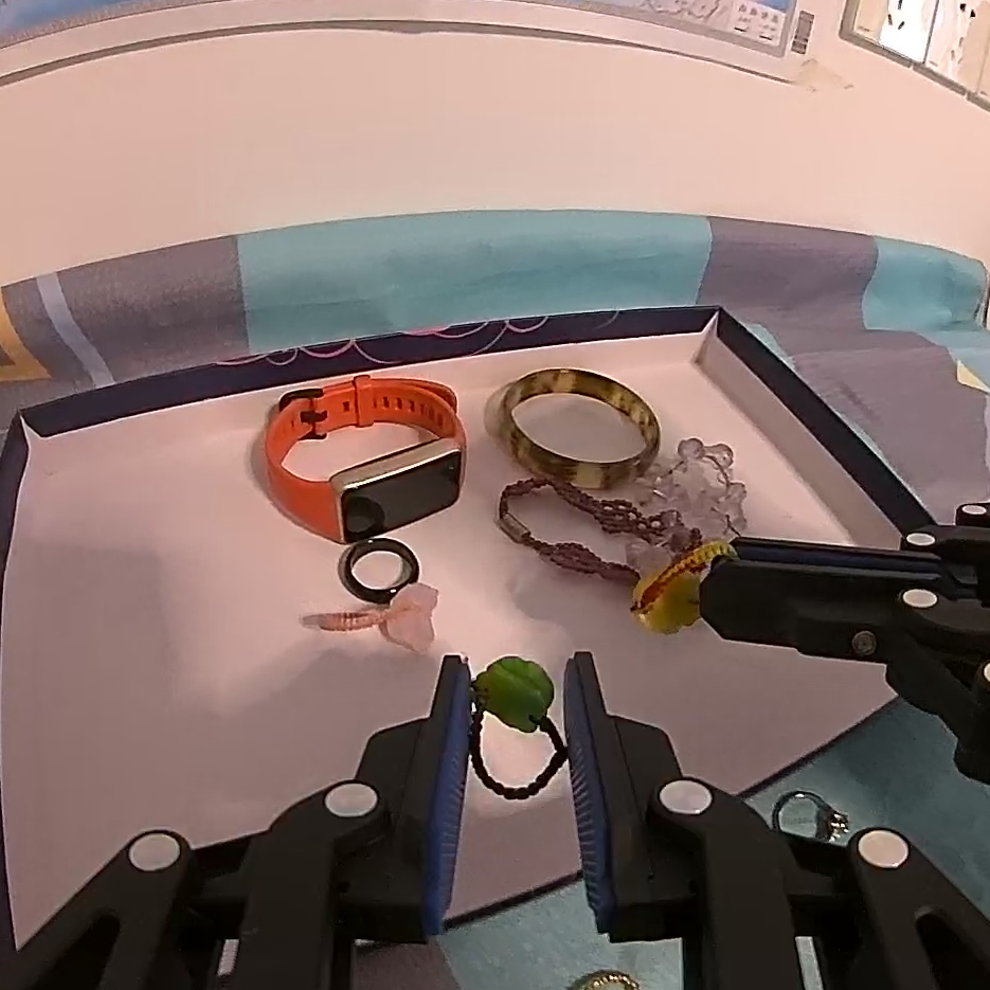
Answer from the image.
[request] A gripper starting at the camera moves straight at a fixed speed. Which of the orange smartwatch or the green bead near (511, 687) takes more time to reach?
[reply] The orange smartwatch
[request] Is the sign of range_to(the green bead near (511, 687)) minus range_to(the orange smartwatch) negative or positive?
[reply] Negative
